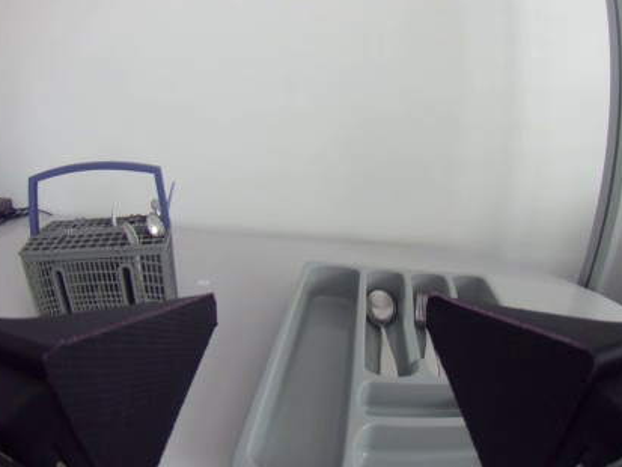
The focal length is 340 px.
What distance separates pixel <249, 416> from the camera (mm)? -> Approx. 255mm.
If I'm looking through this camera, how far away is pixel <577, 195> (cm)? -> Approx. 71.9cm.
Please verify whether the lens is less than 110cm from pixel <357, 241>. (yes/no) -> Yes.
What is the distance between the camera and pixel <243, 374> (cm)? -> Approx. 36.0cm.
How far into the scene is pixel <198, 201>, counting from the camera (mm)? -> Approx. 823mm.
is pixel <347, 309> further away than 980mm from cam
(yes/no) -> No.
